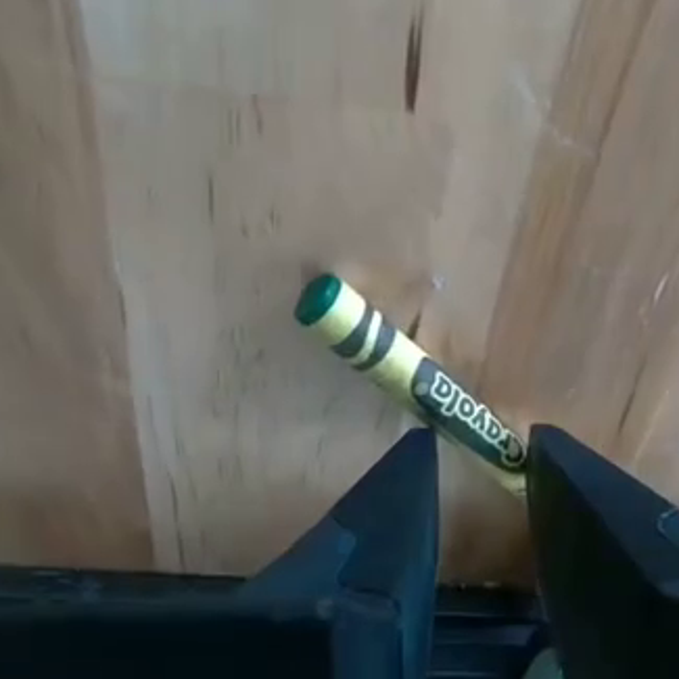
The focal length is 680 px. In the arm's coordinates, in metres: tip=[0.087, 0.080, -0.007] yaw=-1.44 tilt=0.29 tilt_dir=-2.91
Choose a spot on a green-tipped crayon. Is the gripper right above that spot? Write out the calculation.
Green-tipped crayon: at (412, 370)
Going straight down, the gripper lands at: (482, 450)
Offset right in the picture ≈ -0.011 m
Offset up in the picture ≈ 0.017 m
Picture right, in the arm's axes = (cos(yaw), sin(yaw)) = (cos(-1.44), sin(-1.44)) = (0.130, -0.991)
Picture up, in the arm's axes = (-sin(yaw), cos(yaw)) = (0.991, 0.130)
Move = offset right × picture right + offset up × picture up = -0.011 × (0.130, -0.991) + 0.017 × (0.991, 0.130) = (0.015, 0.013) m
New position = tip + move = (0.087, 0.080) + (0.015, 0.013) = (0.102, 0.093) m
Length of the move = √(0.015² + 0.013²) = 0.01985 m
Lined up (within 0.02 m)? 0.01985 < 0.02, so yes
